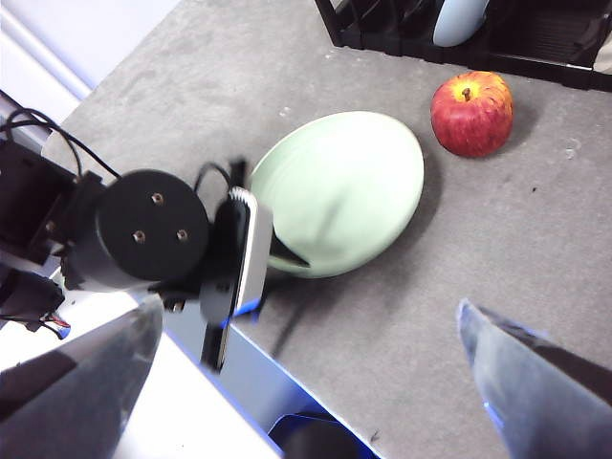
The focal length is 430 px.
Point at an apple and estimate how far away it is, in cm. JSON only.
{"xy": [471, 113], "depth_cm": 37.0}
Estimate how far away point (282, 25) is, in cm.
66.7
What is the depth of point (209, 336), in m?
0.289
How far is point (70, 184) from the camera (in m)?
0.257
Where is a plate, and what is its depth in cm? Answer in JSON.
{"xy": [344, 187], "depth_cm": 46.1}
